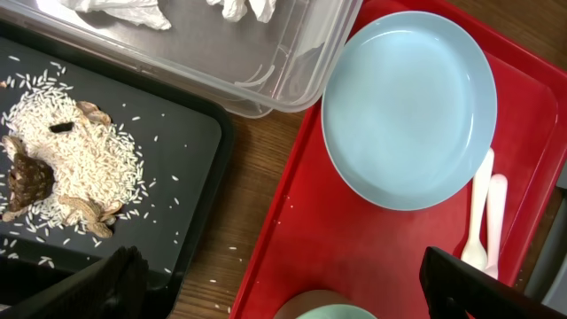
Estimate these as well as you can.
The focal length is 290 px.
Of point (394, 63) and point (51, 86), the camera is farther from point (394, 63).
Of point (156, 276) and point (393, 254), the camera is farther from point (393, 254).
In camera coordinates, point (259, 43) has a depth of 25.1 cm.
From where the picture was taken, point (169, 153) is about 24.7 cm away.
